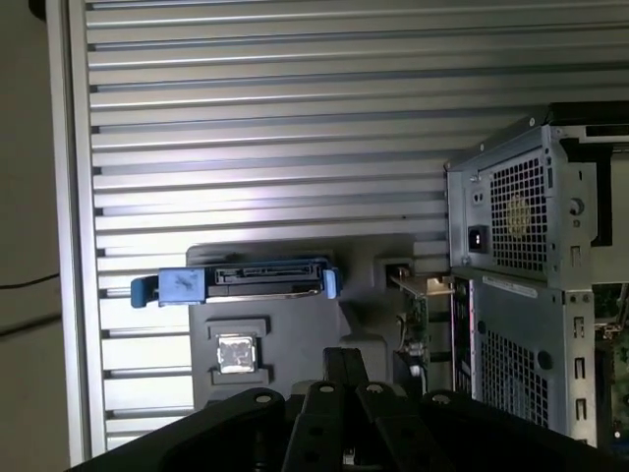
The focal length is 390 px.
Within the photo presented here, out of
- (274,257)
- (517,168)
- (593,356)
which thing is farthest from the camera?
(274,257)

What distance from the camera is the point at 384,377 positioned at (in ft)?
0.75

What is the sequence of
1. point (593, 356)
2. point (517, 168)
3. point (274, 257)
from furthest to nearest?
point (274, 257) → point (517, 168) → point (593, 356)

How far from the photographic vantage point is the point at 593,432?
207 mm

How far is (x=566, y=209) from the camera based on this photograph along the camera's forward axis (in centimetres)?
20.5

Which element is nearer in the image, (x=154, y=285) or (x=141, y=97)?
(x=154, y=285)

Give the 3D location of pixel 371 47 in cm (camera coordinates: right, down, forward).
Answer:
(5.4, -18.6, 37.3)

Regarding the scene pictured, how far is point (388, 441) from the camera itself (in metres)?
0.08

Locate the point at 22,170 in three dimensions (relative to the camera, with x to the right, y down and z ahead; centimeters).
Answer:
(-89.5, -21.4, 117.2)

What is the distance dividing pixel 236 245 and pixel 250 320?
72mm

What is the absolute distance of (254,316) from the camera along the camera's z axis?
1.201 ft

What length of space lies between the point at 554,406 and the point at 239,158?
312 millimetres

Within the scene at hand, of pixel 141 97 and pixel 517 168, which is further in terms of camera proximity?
pixel 141 97

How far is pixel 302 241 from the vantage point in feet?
1.23

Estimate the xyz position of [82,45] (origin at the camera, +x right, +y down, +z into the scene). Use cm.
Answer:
(-22.5, -18.8, 37.1)

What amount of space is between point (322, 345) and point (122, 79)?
0.32 metres

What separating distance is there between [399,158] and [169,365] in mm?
299

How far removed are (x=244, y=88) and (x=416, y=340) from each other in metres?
0.28

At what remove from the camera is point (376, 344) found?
23.2 centimetres

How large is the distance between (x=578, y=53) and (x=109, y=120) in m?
0.46

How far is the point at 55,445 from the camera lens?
1172 mm

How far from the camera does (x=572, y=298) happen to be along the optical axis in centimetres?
20.6
